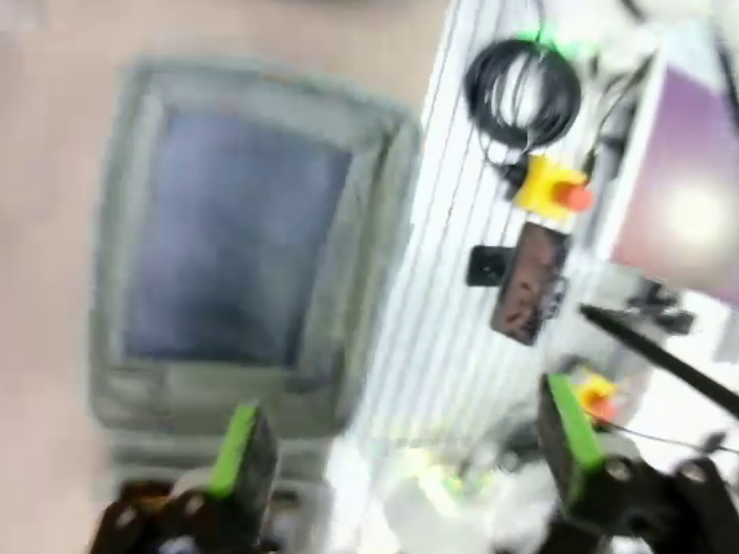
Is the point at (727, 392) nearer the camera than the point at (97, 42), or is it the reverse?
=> point at (97, 42)
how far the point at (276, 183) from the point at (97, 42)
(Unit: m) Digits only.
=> 0.199
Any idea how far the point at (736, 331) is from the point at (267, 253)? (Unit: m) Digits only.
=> 0.866
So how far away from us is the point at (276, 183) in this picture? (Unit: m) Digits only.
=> 0.394
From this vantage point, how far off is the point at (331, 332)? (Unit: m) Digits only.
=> 0.446
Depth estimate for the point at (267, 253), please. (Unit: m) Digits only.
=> 0.412
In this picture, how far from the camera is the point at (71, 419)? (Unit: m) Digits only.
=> 0.410
